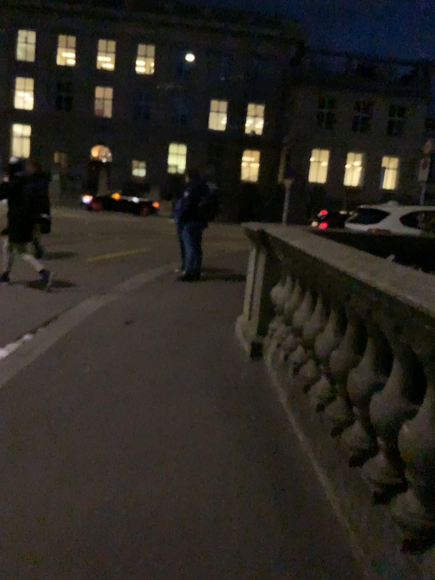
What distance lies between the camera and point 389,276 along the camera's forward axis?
182 cm

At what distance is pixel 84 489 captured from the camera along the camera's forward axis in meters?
2.13

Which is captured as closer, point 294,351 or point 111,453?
point 111,453

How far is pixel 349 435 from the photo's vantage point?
2.15 meters

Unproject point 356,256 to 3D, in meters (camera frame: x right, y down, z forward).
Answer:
(0.63, -0.13, 2.20)

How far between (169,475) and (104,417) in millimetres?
688

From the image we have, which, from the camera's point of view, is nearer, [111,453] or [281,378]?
[111,453]

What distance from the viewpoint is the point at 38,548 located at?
178 cm

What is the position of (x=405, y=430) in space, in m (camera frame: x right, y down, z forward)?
(0.63, 0.49, 1.62)

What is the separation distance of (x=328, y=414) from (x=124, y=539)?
3.67 ft

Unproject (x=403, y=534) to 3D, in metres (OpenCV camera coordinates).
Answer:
(0.62, 0.84, 1.62)

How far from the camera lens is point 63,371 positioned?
343 cm

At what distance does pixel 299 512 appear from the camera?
2.08 meters

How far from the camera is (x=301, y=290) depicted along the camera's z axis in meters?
3.08

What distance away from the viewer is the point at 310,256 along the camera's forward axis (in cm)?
251

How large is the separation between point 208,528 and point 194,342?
7.90ft

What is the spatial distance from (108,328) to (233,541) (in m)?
2.90

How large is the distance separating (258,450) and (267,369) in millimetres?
1143

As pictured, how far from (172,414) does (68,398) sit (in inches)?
26.2

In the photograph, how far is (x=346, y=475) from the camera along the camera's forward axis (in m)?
2.07
